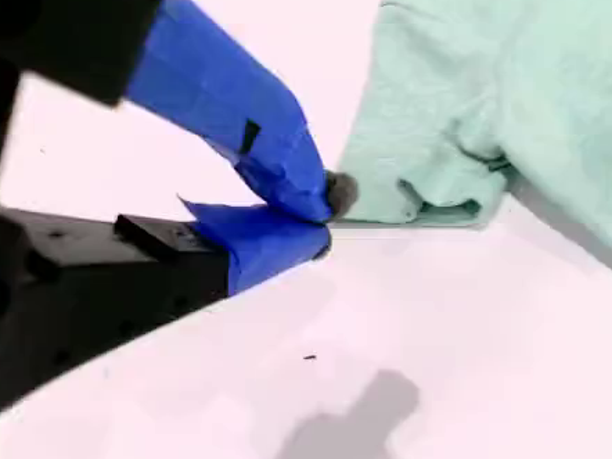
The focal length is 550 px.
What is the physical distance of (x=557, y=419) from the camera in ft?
0.36

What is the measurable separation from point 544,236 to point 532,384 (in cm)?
3.5

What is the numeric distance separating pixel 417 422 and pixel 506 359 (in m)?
0.03

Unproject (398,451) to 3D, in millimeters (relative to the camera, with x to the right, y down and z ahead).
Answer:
(23, 55, 130)

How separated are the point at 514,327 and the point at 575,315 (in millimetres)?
14

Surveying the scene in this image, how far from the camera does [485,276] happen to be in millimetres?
132

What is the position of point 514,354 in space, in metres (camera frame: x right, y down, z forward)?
(0.048, 0.029, 0.121)

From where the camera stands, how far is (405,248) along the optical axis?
0.15m

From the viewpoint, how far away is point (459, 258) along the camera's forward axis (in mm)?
138

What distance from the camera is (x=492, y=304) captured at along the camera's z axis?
12.8cm

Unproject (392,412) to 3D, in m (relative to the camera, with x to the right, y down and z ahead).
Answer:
(0.022, 0.047, 0.134)

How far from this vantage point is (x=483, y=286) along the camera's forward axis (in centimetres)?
13.1

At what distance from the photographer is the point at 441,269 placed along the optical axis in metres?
0.14

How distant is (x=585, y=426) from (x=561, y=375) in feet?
0.04

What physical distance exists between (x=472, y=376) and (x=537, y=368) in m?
0.02

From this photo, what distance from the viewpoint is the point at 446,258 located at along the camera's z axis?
0.458ft

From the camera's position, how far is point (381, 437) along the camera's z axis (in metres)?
0.13

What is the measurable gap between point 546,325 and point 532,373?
0.46 inches
